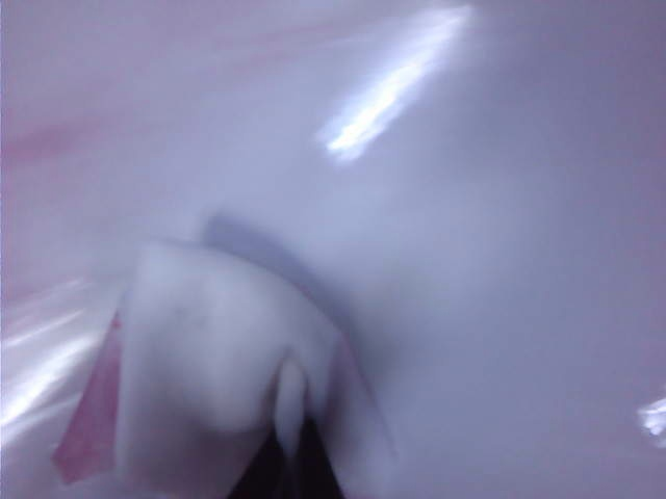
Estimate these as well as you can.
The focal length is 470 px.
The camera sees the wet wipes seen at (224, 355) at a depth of 0.11 m.
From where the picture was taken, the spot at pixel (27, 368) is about 0.11 m away.
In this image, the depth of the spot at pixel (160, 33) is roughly 0.10 m.
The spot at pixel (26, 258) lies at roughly 0.10 m from the camera.
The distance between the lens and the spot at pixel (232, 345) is 0.11 m.
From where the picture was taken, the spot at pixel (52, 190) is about 0.10 m away.
